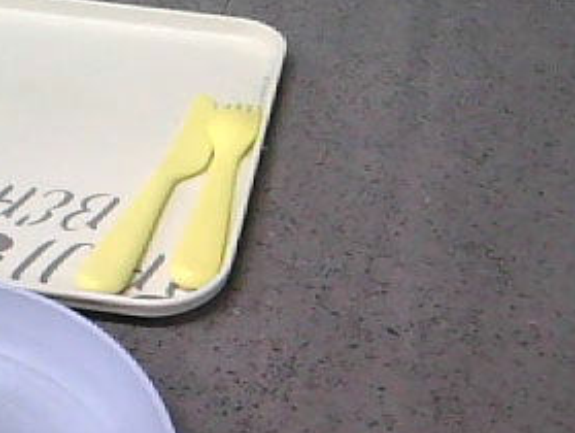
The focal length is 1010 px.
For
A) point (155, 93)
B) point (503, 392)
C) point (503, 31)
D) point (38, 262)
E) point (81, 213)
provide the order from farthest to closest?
point (503, 31) > point (155, 93) > point (81, 213) > point (38, 262) > point (503, 392)

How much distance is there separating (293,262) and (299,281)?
13mm

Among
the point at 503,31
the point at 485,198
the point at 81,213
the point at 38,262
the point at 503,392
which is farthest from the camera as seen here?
the point at 503,31

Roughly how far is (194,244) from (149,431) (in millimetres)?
125

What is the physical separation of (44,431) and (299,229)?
0.535 feet

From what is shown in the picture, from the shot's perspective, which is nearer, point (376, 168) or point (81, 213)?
point (81, 213)

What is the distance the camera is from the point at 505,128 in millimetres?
560

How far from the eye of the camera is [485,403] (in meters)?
0.40

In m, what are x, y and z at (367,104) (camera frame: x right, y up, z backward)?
(0.045, 0.064, -0.573)

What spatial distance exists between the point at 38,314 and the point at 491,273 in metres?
0.20

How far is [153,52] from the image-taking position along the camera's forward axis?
59.9 cm

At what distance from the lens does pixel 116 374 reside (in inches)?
14.15

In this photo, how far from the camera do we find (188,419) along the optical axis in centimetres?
38.2

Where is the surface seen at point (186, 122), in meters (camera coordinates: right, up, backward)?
(-0.053, 0.049, -0.532)

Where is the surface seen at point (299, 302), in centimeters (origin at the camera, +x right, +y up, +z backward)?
(0.5, -3.7, -43.7)

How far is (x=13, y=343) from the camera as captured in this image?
0.38 m

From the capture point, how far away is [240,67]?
589 millimetres

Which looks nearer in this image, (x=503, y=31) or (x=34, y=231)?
(x=34, y=231)

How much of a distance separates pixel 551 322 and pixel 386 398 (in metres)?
0.09

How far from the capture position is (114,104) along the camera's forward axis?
21.67 inches

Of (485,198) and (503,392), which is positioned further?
(485,198)

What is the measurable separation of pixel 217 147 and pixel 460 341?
164 millimetres

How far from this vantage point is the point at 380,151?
535 mm
